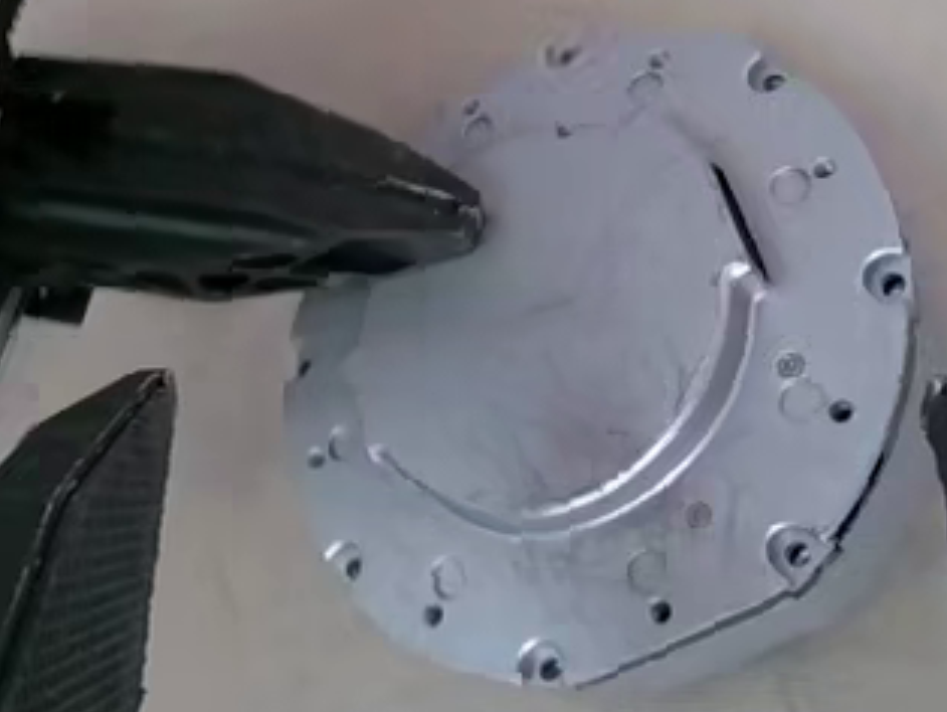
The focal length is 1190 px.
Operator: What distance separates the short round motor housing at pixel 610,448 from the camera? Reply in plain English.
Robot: The short round motor housing at pixel 610,448 appears at a camera distance of 14.8 centimeters.
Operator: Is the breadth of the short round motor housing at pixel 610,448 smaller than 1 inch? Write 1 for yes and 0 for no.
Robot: 0
